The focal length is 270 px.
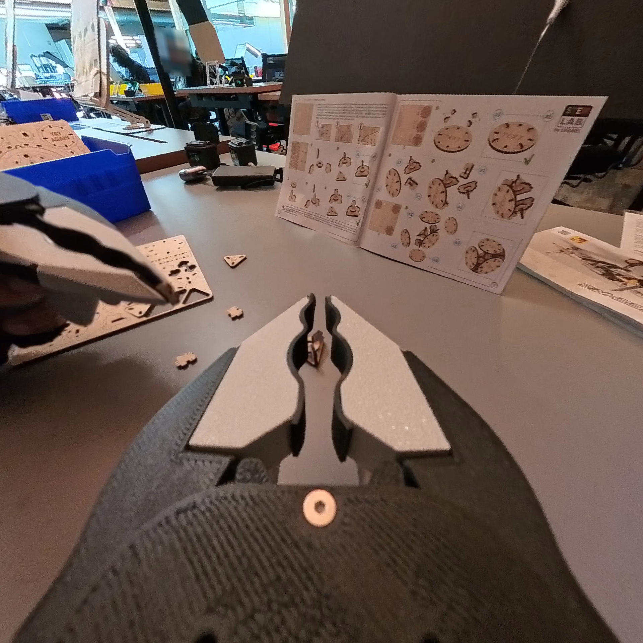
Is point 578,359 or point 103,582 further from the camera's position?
point 578,359

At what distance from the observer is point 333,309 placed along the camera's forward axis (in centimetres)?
12.2

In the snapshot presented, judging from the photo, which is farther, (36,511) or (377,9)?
(377,9)

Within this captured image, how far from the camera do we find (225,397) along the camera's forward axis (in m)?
0.076

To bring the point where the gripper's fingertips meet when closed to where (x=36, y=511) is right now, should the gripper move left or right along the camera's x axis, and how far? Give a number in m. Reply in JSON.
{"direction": "left", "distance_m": 0.169}

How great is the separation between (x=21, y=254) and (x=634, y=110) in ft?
1.438

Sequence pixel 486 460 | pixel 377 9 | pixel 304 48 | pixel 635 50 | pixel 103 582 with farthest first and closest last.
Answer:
pixel 304 48
pixel 377 9
pixel 635 50
pixel 486 460
pixel 103 582

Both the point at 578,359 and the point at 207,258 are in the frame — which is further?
the point at 207,258

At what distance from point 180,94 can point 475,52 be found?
3295mm

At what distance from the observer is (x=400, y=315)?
27.1 centimetres

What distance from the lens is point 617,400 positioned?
196mm

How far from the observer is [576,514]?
0.487 ft

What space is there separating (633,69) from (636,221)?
0.931ft

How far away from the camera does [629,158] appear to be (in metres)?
2.124

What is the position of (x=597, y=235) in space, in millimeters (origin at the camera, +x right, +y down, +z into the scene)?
(376, -117, 368)

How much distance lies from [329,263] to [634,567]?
1.061 ft

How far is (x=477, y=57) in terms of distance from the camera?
264 mm

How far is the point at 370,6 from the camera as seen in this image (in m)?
0.314

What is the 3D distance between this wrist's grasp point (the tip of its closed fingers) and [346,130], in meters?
0.304

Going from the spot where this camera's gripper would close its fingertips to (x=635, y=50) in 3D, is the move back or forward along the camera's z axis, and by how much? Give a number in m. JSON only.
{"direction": "forward", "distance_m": 0.054}

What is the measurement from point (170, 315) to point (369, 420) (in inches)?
10.94

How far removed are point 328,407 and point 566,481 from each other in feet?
0.489

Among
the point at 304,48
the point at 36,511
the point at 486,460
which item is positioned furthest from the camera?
the point at 304,48

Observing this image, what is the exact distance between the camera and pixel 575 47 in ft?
0.736

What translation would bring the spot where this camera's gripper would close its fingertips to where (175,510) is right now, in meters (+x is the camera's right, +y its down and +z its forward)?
(-0.027, 0.049, -0.103)

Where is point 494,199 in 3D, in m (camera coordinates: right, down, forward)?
(0.173, -0.122, 0.269)

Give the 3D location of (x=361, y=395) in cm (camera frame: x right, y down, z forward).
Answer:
(1.1, 2.1, 7.7)
